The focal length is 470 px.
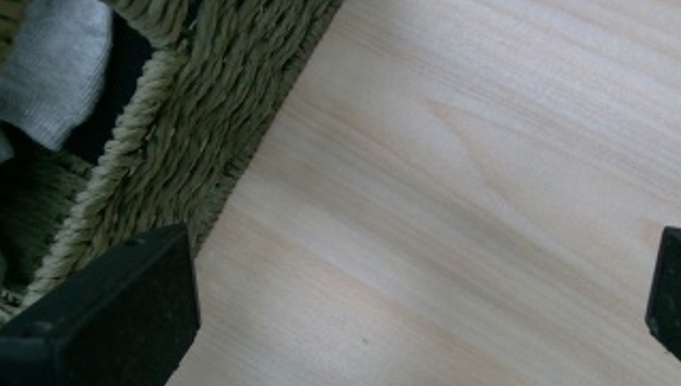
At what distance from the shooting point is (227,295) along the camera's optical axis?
7.06 inches

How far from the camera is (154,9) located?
103 millimetres

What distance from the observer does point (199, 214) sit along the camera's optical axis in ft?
0.55

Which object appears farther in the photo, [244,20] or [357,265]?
[357,265]

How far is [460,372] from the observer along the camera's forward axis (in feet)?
0.52

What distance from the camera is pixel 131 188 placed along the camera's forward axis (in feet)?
0.41

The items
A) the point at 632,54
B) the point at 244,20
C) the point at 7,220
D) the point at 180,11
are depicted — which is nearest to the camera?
the point at 180,11

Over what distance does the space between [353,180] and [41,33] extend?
0.11 meters

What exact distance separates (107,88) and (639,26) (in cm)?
18.5

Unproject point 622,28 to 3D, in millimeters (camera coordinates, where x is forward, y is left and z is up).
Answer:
(156, -99, 58)

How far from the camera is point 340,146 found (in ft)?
0.57

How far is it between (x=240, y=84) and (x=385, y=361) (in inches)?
4.20

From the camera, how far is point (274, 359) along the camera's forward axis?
6.83 inches

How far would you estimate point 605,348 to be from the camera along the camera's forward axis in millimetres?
149

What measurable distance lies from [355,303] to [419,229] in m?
0.04

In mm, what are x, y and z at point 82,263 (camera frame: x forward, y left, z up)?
(122, 65, -18)

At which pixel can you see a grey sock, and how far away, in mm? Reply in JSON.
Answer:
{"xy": [50, 56], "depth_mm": 164}
